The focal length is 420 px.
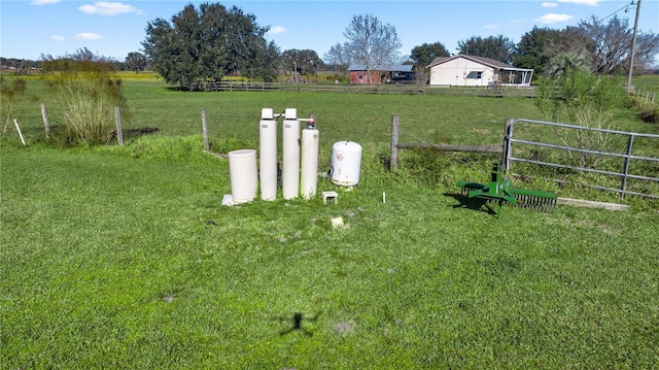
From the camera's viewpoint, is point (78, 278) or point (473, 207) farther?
point (473, 207)

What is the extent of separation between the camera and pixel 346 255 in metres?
4.81

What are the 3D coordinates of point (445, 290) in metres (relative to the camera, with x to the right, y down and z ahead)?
(1.10, 1.00, 4.05)

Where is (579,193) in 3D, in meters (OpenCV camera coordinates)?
(4.12, 0.14, 7.01)

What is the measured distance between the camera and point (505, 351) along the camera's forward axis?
10.5 ft

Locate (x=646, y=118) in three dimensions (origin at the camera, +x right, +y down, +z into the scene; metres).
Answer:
(13.28, -2.81, 17.81)

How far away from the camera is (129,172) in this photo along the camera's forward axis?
8.79 meters

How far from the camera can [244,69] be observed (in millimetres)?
45500

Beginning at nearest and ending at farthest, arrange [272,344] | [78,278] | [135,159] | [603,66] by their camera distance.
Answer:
[272,344] < [78,278] < [135,159] < [603,66]

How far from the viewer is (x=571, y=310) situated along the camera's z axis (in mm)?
3707

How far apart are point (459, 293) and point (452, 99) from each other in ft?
92.9

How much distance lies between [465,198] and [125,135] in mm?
10537

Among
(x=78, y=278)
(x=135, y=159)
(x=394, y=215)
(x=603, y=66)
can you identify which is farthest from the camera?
(x=603, y=66)

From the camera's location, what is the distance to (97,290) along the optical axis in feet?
13.2

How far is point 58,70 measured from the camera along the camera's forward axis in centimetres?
1097

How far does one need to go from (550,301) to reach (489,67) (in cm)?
5843

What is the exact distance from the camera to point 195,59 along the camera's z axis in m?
42.1

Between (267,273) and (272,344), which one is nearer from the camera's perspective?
(272,344)

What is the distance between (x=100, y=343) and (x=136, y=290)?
0.81 m

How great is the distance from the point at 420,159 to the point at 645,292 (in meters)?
4.51

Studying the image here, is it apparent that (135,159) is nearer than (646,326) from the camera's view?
No

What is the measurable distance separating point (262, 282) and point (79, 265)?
2034mm

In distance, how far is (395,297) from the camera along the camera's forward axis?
154 inches
